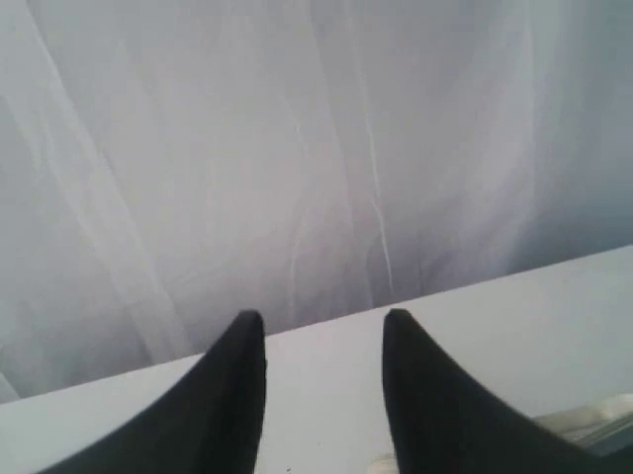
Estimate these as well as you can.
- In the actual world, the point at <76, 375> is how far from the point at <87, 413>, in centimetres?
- Around 15.0 cm.
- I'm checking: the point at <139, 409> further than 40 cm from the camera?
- Yes.
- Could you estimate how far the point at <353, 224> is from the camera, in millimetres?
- Around 671 mm.
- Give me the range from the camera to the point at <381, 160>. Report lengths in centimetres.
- Around 63.3 cm.
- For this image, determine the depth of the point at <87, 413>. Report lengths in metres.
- Around 0.586 m.
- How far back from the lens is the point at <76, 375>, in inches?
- Around 28.2 in.
